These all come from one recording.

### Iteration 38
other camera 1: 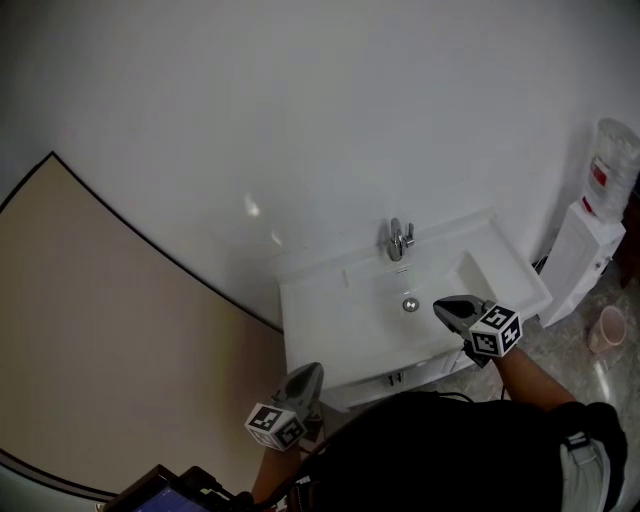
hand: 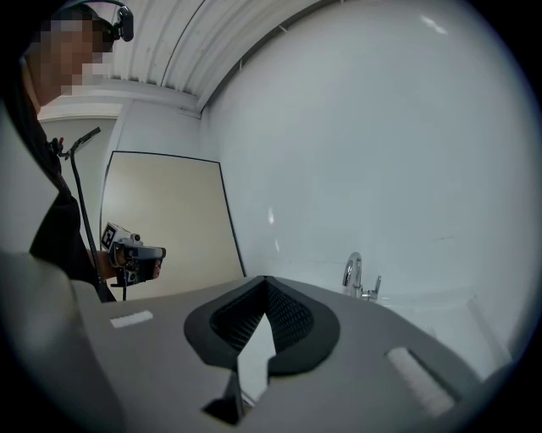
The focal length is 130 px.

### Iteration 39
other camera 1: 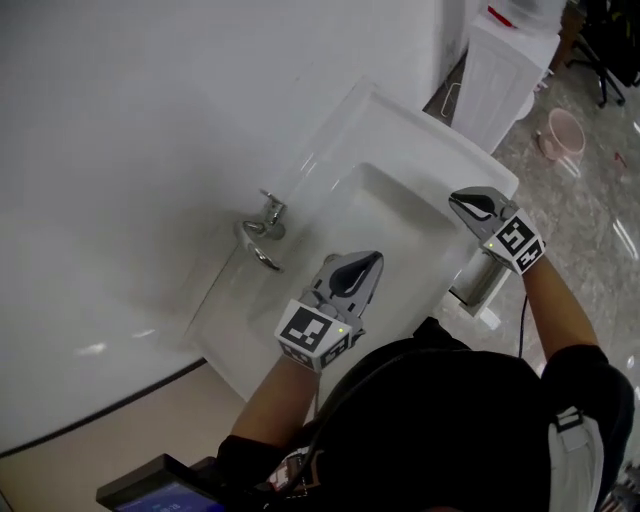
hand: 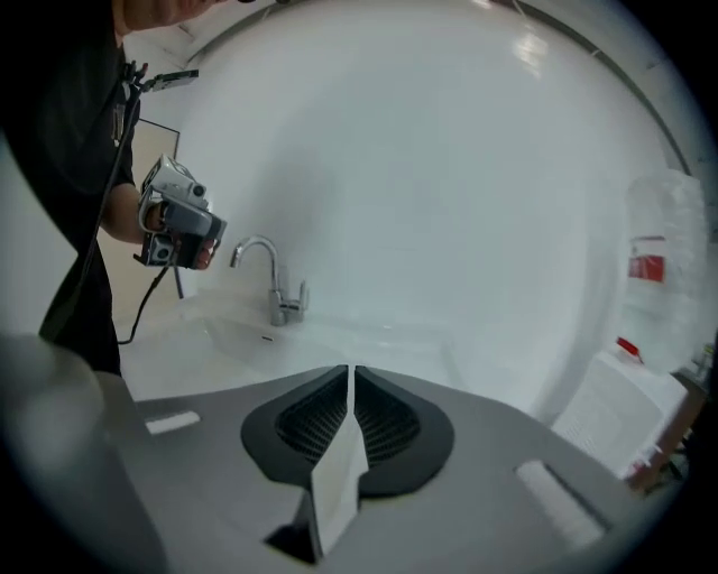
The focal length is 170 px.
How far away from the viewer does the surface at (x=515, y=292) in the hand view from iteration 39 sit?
~36.9cm
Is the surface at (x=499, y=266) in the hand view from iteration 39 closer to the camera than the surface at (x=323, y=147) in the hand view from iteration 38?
Yes
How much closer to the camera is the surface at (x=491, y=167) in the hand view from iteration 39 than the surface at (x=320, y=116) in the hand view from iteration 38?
16.5cm
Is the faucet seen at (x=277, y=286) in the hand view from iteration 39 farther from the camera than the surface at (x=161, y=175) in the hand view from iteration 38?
No
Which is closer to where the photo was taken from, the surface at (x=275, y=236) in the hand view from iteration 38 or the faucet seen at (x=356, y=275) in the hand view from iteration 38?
The faucet seen at (x=356, y=275) in the hand view from iteration 38
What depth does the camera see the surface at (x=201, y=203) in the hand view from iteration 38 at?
~89.8cm
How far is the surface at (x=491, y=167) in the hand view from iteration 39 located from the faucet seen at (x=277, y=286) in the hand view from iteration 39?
~69.9cm
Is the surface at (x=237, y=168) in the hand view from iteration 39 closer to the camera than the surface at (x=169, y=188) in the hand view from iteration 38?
Yes
